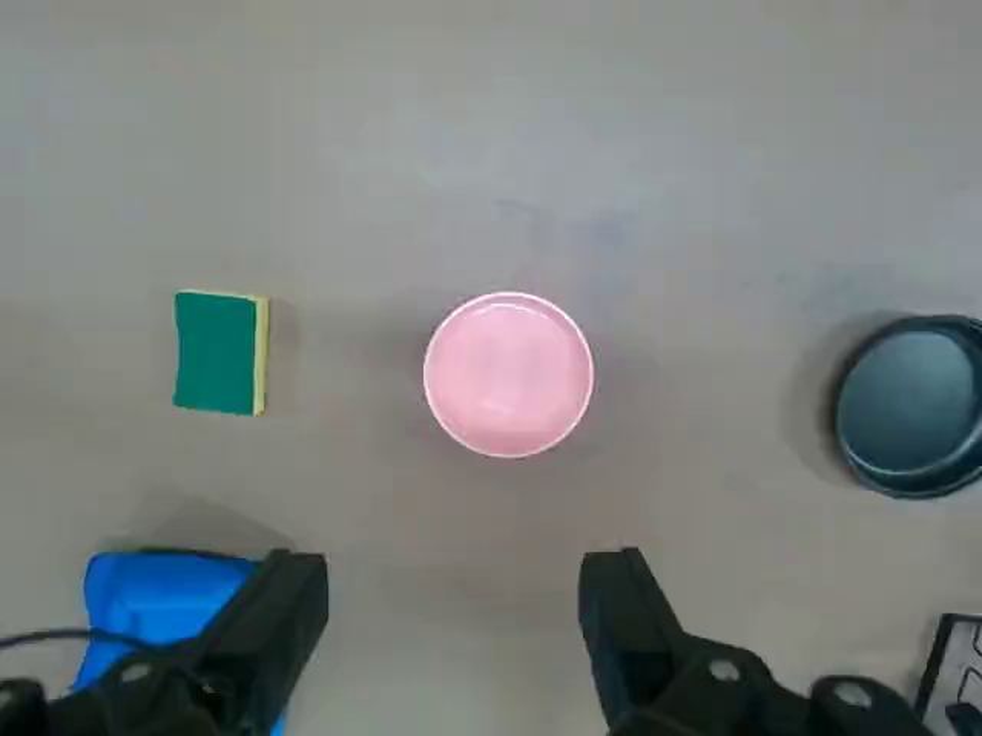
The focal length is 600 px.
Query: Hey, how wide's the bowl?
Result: 5.3 inches.
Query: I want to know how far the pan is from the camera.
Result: 20.8 inches.
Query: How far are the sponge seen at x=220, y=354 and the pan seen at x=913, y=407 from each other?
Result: 24.1 inches.
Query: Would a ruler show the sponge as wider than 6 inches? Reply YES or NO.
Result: NO.
